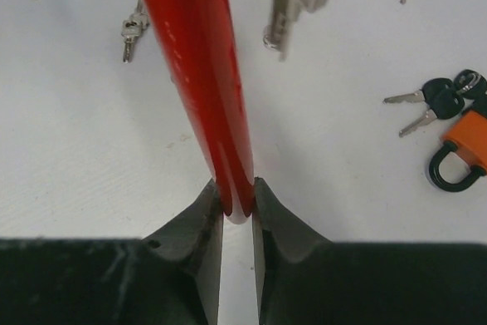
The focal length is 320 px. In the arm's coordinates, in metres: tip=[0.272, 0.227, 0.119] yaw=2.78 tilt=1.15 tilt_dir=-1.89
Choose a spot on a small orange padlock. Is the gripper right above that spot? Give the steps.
Small orange padlock: at (477, 138)
Going straight down, the gripper lands at: (251, 205)
Gap right in the image: about 0.161 m
Gap up in the image: about 0.044 m
Image right, in the arm's axes = (cos(yaw), sin(yaw)) = (cos(2.78), sin(2.78)) = (-0.935, 0.354)
Image up, in the arm's axes = (-sin(yaw), cos(yaw)) = (-0.354, -0.935)
Move = gap right * image right + gap up * image up = 0.161 * (-0.935, 0.354) + 0.044 * (-0.354, -0.935) = (-0.166, 0.016) m
Goal = tip + move = (0.272, 0.227) + (-0.166, 0.016) = (0.106, 0.243) m
Distance to move = sqrt((-0.166)^2 + 0.016^2) = 0.167 m
Lined up (within 0.02 m)? 0.167 >= 0.02, so no
